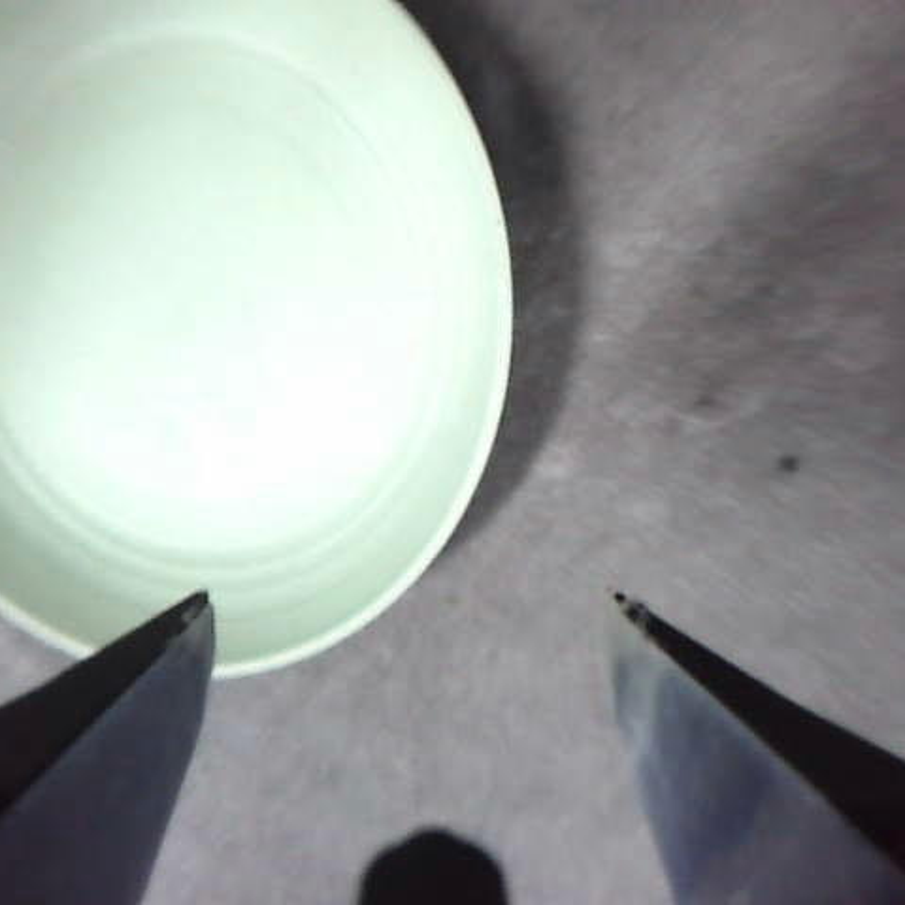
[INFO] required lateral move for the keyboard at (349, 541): Not found
